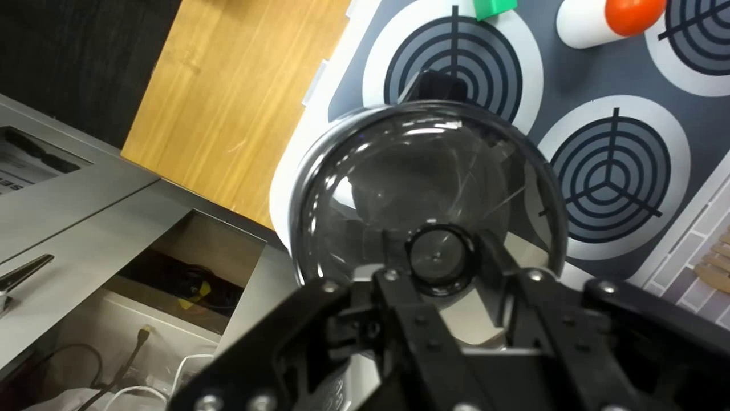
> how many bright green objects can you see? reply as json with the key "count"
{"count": 1}
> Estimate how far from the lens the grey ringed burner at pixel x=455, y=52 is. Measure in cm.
26.6 centimeters
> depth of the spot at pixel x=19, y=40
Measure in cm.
109.4 centimeters
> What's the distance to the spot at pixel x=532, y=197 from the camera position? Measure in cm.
17.8 centimeters
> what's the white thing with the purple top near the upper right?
its top is actually orange, and it looks like a small white container or toy bottle.
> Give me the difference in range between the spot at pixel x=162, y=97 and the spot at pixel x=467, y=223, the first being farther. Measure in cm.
60.0 centimeters
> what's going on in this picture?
a black gripper is over a clear, round lid or pot beside a toy-like stovetop with ringed burners, with a wooden surface and an open drawer of cables off to the left.
